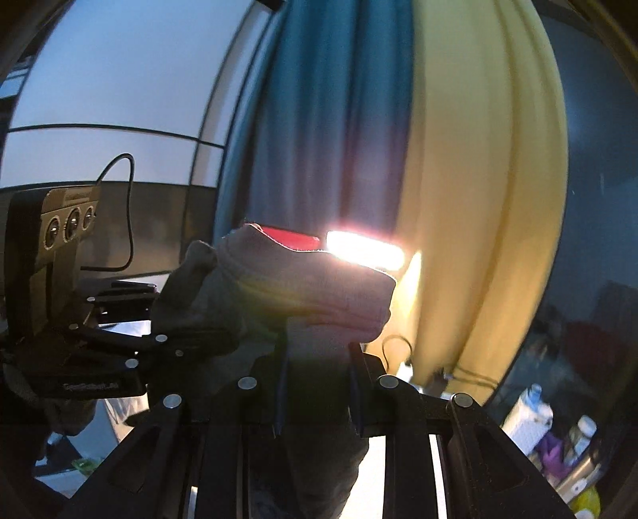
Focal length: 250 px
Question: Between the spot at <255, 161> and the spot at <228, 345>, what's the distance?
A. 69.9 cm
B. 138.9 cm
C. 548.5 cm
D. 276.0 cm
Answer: A

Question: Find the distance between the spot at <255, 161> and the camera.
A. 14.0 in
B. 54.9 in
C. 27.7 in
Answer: C

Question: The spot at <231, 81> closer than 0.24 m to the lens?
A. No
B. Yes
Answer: A

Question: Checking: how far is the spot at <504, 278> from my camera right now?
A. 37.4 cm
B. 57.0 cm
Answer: A

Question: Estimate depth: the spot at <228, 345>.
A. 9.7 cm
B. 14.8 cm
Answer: B

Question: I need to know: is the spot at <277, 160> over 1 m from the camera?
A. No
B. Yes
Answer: A

